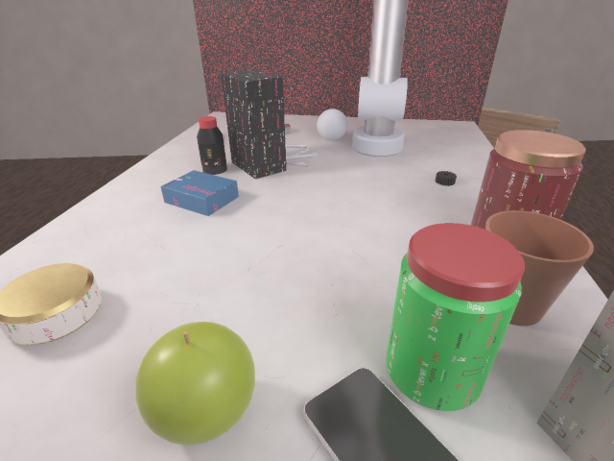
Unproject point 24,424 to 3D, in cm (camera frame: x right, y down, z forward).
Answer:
(-21.1, 14.5, 27.3)

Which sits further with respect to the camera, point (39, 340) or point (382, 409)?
point (39, 340)

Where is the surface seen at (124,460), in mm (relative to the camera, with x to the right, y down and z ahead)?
(-126, 158, 251)

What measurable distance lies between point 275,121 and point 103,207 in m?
0.30

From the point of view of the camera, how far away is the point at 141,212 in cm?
54.5

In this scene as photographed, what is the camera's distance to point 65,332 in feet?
1.11

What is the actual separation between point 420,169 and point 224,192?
1.176 ft

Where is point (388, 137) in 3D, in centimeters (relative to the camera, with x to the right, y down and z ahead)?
(15.9, -18.2, 71.8)

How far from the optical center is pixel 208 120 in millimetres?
619

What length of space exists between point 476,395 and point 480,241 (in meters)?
0.12

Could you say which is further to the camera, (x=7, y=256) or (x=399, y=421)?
(x=7, y=256)

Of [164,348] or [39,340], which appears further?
[39,340]

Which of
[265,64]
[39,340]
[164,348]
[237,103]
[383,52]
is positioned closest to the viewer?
[164,348]

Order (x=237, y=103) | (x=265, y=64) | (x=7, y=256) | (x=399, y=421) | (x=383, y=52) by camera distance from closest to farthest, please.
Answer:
(x=399, y=421)
(x=7, y=256)
(x=237, y=103)
(x=383, y=52)
(x=265, y=64)

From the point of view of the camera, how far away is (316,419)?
0.27 metres

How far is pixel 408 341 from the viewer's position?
25.9 cm

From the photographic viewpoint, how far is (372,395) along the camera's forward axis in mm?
282

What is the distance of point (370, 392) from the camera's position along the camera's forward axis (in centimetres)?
28.4

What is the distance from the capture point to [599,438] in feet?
0.74

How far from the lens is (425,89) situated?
90.9 centimetres

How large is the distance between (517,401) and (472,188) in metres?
0.39

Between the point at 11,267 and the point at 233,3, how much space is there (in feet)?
2.49

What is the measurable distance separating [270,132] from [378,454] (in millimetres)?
500
